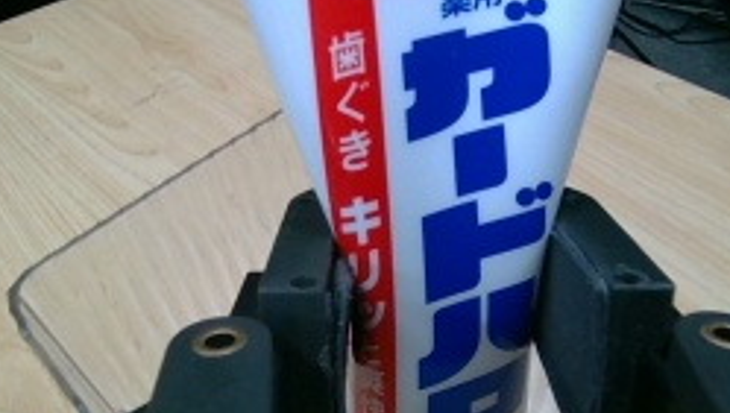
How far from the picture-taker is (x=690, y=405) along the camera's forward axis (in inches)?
2.49

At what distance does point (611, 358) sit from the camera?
0.074 metres

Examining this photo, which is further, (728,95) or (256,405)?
(728,95)

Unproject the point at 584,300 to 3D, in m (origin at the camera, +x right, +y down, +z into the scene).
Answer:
(0.026, 0.011, 0.076)

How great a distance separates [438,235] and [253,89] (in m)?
0.302

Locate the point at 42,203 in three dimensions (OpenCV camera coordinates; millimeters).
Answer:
(-152, -2, 306)

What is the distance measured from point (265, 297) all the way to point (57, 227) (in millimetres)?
255

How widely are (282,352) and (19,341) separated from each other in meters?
0.220

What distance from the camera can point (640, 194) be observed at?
29.0 centimetres

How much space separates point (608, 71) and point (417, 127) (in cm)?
32.3

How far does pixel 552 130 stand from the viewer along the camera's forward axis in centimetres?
7.7

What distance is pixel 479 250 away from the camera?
8.2cm

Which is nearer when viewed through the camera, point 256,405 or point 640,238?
point 256,405

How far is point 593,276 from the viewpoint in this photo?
0.244 feet

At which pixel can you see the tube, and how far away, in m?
[455, 112], 0.074 m

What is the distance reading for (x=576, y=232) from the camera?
83 millimetres

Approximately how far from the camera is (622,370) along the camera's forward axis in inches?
2.92

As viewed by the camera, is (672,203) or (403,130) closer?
(403,130)
